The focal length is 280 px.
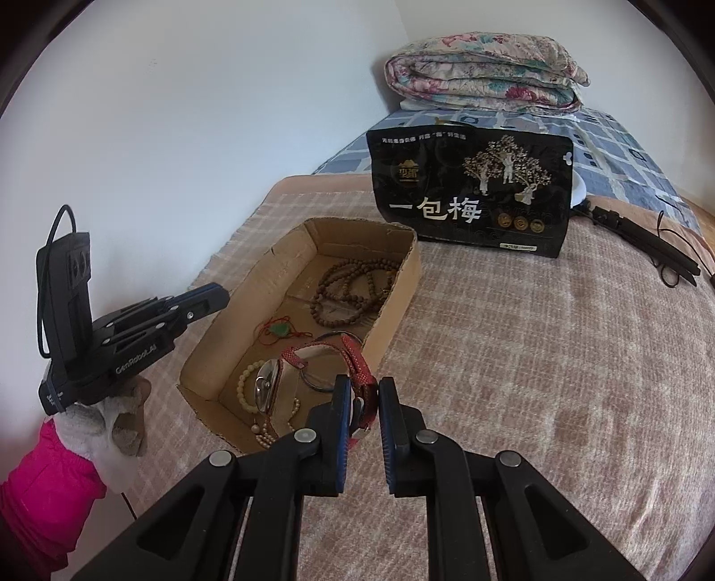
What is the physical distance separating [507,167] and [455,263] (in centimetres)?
13.1

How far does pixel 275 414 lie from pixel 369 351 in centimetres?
10.8

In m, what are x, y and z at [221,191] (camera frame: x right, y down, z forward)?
(-0.284, -0.247, 0.477)

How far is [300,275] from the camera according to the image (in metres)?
0.36

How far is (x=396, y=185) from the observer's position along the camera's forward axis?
1.002ft

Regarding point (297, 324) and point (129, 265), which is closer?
point (297, 324)

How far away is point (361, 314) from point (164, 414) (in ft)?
1.04

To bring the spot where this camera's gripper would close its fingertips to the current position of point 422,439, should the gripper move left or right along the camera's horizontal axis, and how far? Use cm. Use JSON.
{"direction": "right", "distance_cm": 1.8}

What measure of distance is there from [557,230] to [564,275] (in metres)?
0.06

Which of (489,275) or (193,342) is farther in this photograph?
(193,342)

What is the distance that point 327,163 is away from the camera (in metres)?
0.68

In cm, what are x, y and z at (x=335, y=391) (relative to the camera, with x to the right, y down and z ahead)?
(-0.9, 3.2, 10.5)

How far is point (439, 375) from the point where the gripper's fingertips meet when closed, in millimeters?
132

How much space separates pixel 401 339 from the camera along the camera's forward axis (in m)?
0.27

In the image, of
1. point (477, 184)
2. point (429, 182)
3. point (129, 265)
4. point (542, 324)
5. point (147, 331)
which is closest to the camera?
point (147, 331)

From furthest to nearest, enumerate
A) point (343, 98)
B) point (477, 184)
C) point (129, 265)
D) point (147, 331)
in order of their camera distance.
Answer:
point (343, 98) → point (129, 265) → point (477, 184) → point (147, 331)

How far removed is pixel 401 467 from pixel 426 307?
0.762 ft

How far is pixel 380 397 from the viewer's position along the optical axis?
0.353 feet

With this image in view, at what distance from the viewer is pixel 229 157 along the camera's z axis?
46.2 centimetres

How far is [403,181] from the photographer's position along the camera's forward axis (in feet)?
0.98

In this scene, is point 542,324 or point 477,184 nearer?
point 542,324

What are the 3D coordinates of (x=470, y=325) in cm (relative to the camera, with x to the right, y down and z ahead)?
(11.0, 1.4, 25.8)

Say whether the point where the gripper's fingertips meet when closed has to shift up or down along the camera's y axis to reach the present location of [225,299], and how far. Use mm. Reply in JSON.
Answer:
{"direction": "up", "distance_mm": 46}

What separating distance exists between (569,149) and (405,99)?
91.8 cm

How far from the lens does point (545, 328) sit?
0.747ft

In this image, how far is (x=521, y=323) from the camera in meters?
0.24

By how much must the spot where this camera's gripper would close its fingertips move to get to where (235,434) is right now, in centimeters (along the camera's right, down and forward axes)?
(-11.4, 7.6, 8.6)
